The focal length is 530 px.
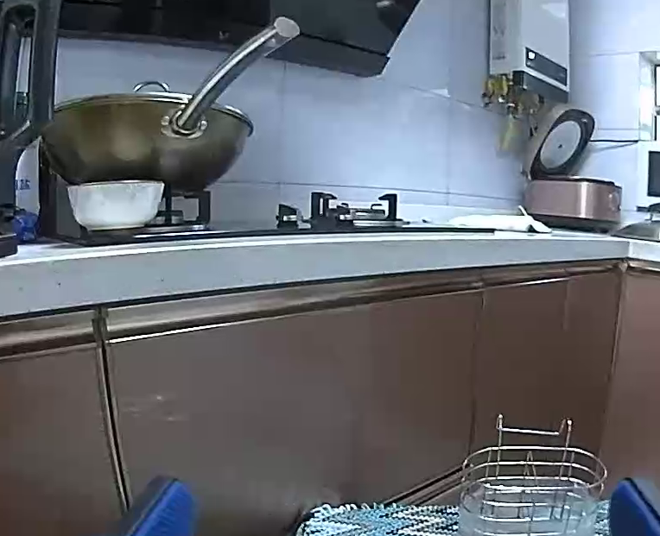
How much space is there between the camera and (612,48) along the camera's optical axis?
163.2 centimetres

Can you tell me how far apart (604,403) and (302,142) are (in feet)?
3.25

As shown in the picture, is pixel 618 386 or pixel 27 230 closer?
pixel 27 230

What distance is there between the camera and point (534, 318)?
0.90 m

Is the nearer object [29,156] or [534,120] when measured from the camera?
[29,156]

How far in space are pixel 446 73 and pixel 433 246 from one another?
3.284 feet

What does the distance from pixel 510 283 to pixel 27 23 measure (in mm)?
777

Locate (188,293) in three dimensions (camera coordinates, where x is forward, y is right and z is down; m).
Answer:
(0.499, -0.136, 0.022)

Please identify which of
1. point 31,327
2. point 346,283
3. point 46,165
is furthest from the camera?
point 46,165

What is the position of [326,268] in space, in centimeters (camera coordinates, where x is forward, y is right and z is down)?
(59.8, -0.4, 0.1)

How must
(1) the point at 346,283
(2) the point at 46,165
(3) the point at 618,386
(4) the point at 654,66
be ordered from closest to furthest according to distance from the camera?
(1) the point at 346,283 < (2) the point at 46,165 < (3) the point at 618,386 < (4) the point at 654,66

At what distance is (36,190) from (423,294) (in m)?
0.56

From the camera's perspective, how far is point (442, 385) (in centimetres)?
75.9

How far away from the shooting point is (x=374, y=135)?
136.5cm

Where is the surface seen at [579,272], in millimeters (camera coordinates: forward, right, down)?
(998, 505, 1)

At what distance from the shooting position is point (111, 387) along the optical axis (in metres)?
0.46

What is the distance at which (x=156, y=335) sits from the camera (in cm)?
48.8

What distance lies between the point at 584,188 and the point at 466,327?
1005mm

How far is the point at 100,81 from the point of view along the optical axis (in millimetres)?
941

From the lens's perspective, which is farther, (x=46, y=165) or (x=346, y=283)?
(x=46, y=165)

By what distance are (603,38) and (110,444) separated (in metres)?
1.99

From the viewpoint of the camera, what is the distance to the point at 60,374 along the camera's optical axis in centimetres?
43.1

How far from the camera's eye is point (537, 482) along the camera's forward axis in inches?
18.83
